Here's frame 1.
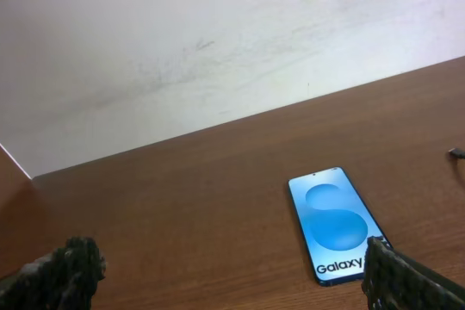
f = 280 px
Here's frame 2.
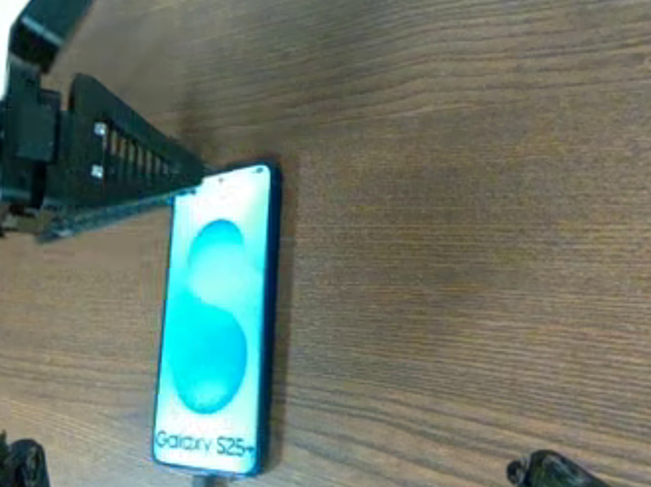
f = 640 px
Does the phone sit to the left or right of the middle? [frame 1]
right
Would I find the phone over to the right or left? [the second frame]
left
